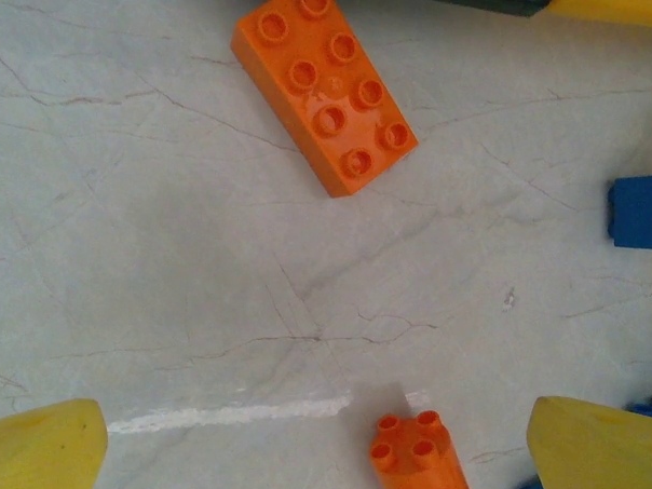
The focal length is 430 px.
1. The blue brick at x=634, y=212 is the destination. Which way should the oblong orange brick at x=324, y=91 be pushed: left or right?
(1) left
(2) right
2
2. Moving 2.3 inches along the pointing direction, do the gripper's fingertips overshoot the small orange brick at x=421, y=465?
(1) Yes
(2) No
1
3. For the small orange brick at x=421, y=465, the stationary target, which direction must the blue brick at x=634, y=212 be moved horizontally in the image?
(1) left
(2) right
1
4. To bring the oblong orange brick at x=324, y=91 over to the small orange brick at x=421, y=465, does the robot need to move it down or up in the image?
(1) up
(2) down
2
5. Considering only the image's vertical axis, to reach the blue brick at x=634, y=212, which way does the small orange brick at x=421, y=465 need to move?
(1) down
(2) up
2
